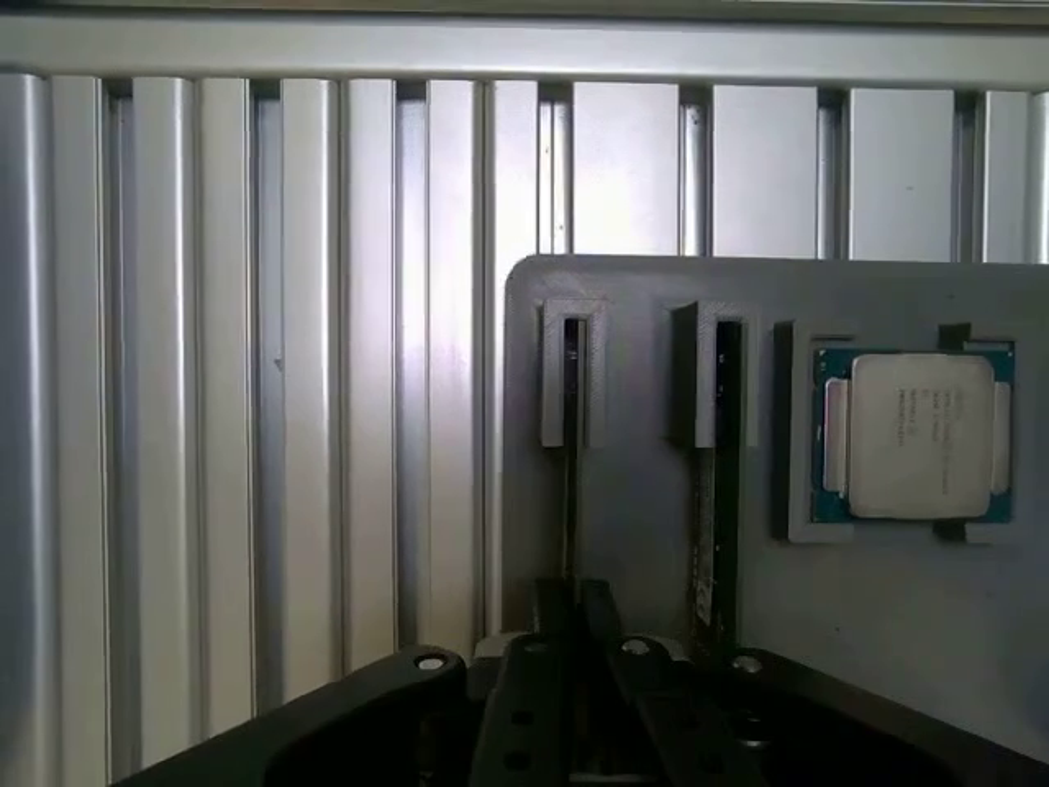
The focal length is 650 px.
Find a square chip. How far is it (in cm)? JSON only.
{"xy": [912, 433], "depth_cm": 16.0}
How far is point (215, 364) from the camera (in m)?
0.174
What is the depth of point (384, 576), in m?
0.176
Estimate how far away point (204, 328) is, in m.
0.174
